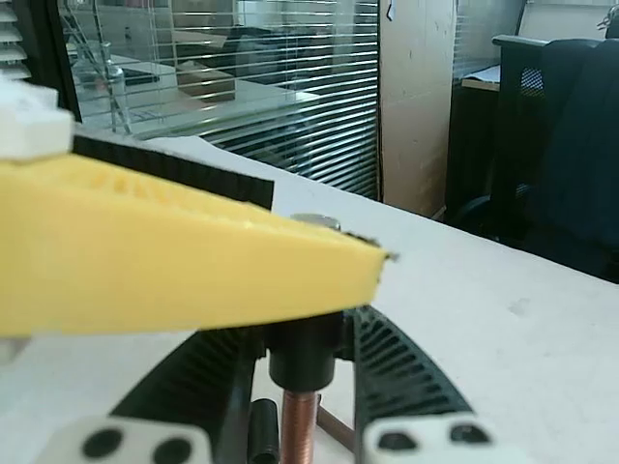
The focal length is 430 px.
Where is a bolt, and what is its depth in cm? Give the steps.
Pixel: (300, 425)
Opposite edges: (281, 426), (314, 428)
Size in pixels = √((314 − 281)² + (428 − 426)²) = 33 px
True size ≈ 1.0 cm
Distance = focal length × true size ÷ size in pixels = 430 × 1.0 ÷ 33 = 13.0 cm
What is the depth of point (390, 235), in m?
0.502
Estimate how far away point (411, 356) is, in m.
0.100
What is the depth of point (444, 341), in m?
0.346
